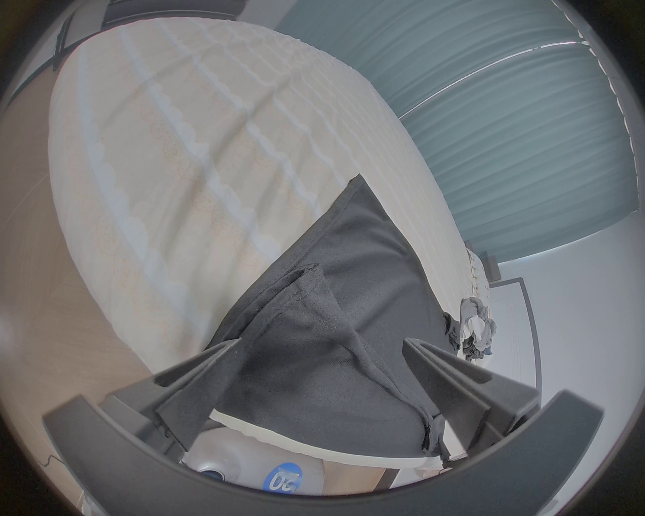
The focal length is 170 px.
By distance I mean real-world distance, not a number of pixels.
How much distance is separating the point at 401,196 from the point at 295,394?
0.44m

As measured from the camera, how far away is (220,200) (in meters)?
0.12

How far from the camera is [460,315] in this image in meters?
0.55

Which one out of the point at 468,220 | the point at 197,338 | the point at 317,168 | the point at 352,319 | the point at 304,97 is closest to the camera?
the point at 197,338

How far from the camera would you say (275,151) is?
0.17 metres

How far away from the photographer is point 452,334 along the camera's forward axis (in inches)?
15.69

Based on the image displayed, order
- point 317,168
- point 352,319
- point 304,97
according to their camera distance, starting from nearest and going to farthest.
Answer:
point 352,319 → point 317,168 → point 304,97

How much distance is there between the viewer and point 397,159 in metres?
0.47

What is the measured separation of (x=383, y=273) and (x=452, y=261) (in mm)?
631

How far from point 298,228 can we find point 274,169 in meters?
0.07

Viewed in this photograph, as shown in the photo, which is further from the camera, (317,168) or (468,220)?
(468,220)

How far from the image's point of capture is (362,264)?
0.20 m

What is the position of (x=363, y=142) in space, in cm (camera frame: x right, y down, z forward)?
(9.2, -25.4, 33.5)

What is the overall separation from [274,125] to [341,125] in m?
0.18

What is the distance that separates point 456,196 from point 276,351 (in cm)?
182.1

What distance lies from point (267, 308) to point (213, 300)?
0.04m

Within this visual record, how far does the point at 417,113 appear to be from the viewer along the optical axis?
1.03 m

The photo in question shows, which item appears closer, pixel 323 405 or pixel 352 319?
pixel 323 405

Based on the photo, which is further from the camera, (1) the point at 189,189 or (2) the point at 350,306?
(2) the point at 350,306

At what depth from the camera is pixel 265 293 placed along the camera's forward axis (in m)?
0.12

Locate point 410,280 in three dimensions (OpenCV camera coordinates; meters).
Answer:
(0.153, 0.038, 0.282)

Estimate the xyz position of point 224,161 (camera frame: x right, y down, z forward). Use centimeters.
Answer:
(-8.7, -8.6, 13.0)

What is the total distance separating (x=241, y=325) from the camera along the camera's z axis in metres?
0.11
